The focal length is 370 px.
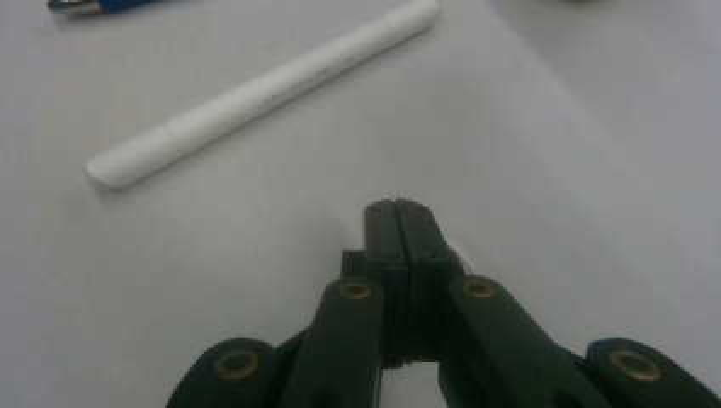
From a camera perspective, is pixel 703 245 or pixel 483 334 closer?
pixel 483 334

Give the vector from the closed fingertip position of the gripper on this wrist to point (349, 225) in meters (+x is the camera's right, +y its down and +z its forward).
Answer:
(-0.013, 0.001, 0.024)

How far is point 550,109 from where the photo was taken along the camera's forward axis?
0.16m

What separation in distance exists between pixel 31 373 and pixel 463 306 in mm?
130

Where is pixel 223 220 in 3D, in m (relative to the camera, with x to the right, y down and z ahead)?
(-0.048, 0.006, 0.130)

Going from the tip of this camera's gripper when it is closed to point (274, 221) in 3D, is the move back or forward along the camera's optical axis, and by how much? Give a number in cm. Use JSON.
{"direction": "forward", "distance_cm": 2.1}

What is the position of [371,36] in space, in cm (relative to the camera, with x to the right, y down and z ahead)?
(0.5, -6.8, 15.1)

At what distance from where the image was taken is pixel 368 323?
0.06m

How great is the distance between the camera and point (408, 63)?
15.8 centimetres

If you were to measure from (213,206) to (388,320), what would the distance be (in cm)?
8.4

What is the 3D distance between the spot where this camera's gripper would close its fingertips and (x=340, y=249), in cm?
2.8

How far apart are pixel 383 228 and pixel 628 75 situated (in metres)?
0.16

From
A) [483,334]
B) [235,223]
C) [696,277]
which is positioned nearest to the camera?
[483,334]

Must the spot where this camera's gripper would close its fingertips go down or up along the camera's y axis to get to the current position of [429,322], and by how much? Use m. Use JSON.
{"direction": "down", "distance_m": 0.018}

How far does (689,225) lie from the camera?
157 mm

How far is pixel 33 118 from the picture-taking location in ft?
0.43

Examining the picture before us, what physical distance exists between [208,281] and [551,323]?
0.12 metres

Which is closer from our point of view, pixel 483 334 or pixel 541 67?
pixel 483 334

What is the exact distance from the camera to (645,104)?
0.17 m

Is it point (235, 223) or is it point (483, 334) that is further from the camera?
point (235, 223)

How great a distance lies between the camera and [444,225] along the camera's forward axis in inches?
5.59

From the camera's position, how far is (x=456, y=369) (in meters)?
0.07

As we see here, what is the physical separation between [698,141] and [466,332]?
182 mm

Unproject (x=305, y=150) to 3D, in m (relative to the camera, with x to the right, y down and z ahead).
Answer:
(-0.021, -0.020, 0.141)

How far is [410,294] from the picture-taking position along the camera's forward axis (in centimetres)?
7.5

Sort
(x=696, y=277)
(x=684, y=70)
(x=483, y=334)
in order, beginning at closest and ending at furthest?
1. (x=483, y=334)
2. (x=696, y=277)
3. (x=684, y=70)

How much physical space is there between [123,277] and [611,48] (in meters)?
0.23
